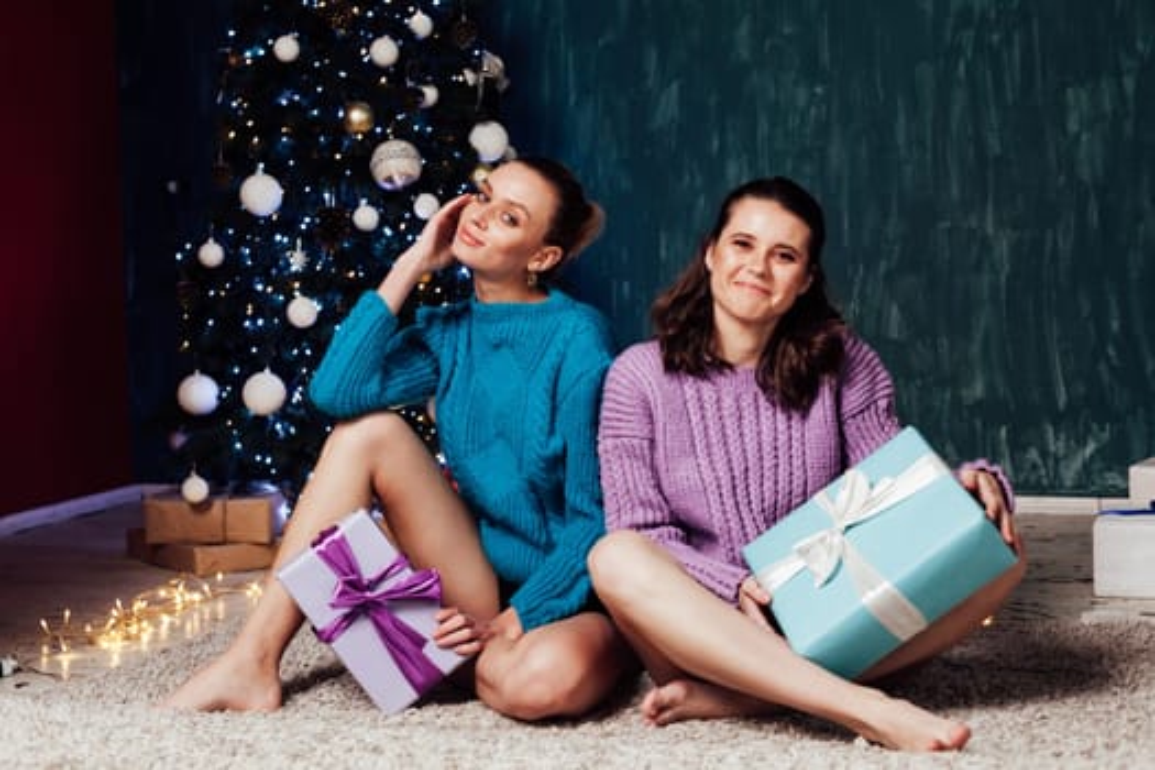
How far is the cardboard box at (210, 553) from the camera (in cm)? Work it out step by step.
Edges: (127, 546), (272, 563)
Actual size ~ 36.2 cm
Apparent size = sqrt((272 - 127)**2 + (563 - 546)**2) = 146 px
Focal length ~ 1610 px
Depth = focal length * actual size / apparent size = 1610 * 36.2 / 146 = 399.2 cm
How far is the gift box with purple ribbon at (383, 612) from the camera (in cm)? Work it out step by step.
Edges: (318, 536), (442, 680)
Actual size ~ 28.0 cm
Apparent size = sqrt((442 - 318)**2 + (680 - 536)**2) = 190 px
Depth = focal length * actual size / apparent size = 1610 * 28.0 / 190 = 237.3 cm
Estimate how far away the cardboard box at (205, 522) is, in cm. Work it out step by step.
Edges: (142, 518), (285, 518)
Actual size ~ 35.8 cm
Apparent size = 285 - 142 = 143 px
Depth = focal length * actual size / apparent size = 1610 * 35.8 / 143 = 403.1 cm
